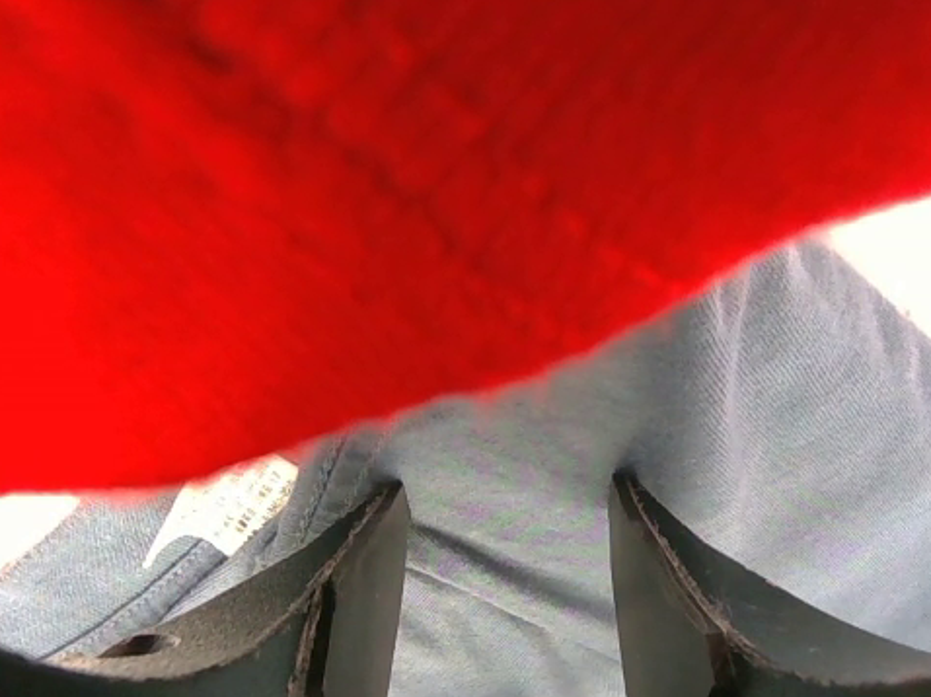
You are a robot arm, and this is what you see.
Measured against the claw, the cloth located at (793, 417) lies right.
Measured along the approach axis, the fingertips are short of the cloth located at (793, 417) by 1.8 cm.
